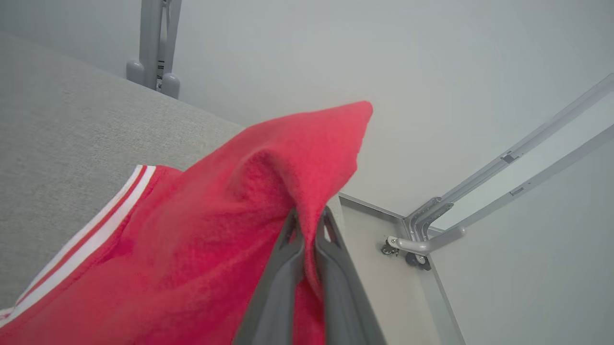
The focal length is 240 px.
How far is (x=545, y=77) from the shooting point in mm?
548

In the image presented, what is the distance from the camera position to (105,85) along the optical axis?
0.971 feet

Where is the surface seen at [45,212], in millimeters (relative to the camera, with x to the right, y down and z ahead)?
(-201, 15, 176)

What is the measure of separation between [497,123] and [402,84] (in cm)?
31.5

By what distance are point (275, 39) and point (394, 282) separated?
0.790 m

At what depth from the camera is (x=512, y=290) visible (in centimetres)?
54.9

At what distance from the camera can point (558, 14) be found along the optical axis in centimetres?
45.5

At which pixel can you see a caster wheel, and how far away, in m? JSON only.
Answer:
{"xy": [413, 260], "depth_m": 0.869}

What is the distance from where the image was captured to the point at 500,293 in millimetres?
572

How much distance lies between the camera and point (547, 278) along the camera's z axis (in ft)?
1.617

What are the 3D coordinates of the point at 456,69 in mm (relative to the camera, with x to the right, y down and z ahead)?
(354, -289, 543)

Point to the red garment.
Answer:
[216, 230]

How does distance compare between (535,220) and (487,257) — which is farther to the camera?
(487,257)

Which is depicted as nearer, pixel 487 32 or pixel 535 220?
pixel 487 32

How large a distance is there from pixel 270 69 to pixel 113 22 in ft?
1.087

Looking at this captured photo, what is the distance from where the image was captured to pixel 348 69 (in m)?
0.548

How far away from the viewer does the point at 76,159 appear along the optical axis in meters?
0.213

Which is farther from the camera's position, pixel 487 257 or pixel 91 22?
pixel 487 257

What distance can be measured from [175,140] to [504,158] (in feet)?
2.914
